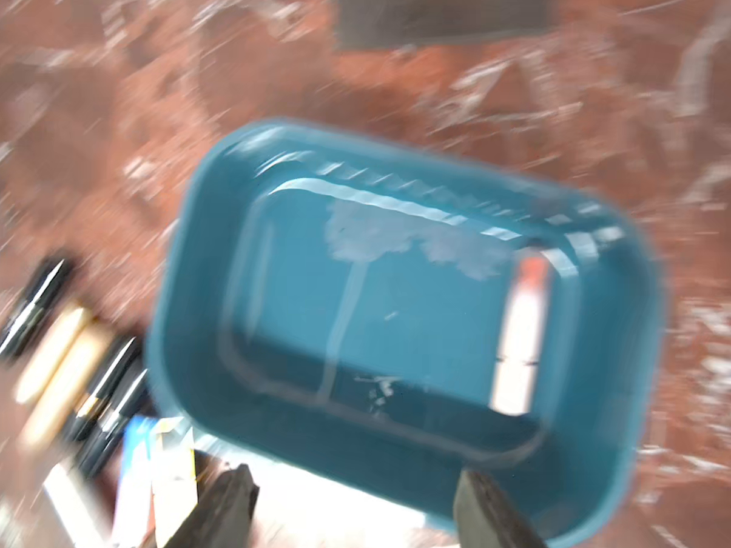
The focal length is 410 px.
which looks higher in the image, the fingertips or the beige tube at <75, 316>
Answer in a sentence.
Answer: In the image, the beige tube at <75, 316> appears higher than the fingertips.
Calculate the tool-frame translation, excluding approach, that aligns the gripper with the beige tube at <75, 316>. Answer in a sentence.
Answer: Shift 18.9cm left and 7.2cm down.
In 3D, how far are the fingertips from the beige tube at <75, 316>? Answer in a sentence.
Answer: The gap is 26.2cm.
